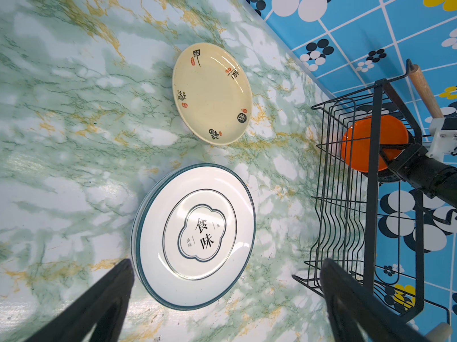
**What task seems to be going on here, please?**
Putting dishes away

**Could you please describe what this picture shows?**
Two plates, one cream with small decorations and one white with writing in the center, lie on a green and white marbled surface near a black wire rack with an orange item in it.

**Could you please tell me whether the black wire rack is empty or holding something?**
The rack is holding something.

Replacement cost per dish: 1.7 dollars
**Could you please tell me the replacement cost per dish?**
The replacement cost is 1.7 dollars per dish.

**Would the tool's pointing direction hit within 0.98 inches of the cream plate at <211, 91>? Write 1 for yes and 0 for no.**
0

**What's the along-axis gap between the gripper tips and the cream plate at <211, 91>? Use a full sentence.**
The fingertips would draw even with the cream plate at <211, 91> after a forward move of 10.9 inches.

